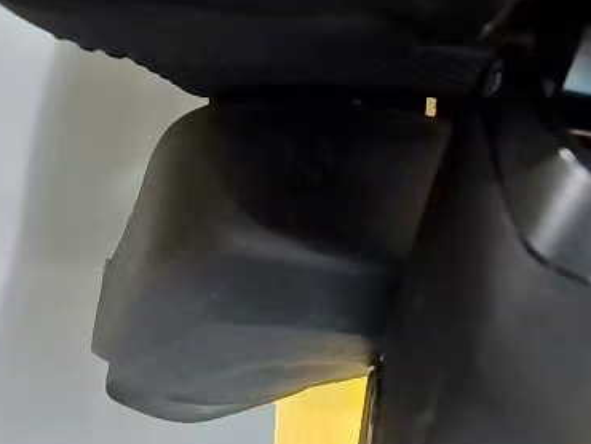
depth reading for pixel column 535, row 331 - 5.8 centimetres.
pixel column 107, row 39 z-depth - 6.7 centimetres.
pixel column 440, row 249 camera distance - 6.5 centimetres.
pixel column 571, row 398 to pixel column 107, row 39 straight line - 7.8 centimetres.
